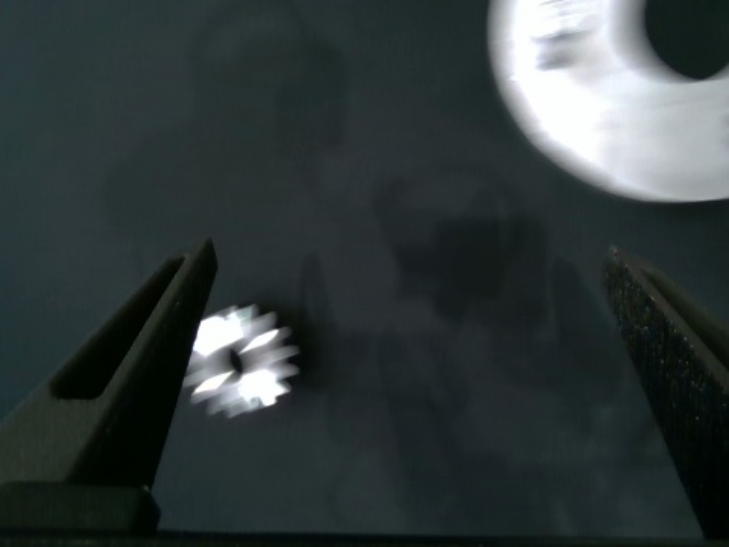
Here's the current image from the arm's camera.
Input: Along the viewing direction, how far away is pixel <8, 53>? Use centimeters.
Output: Maybe 22.3 centimeters.
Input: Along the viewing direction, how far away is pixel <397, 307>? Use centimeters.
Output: Maybe 20.8 centimeters.
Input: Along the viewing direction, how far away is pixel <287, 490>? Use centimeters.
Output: Maybe 22.2 centimeters.
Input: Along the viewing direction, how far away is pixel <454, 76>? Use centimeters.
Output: Maybe 19.7 centimeters.
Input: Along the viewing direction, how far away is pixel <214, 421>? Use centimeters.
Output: Maybe 22.4 centimeters.
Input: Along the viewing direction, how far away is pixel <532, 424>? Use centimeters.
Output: Maybe 20.5 centimeters.
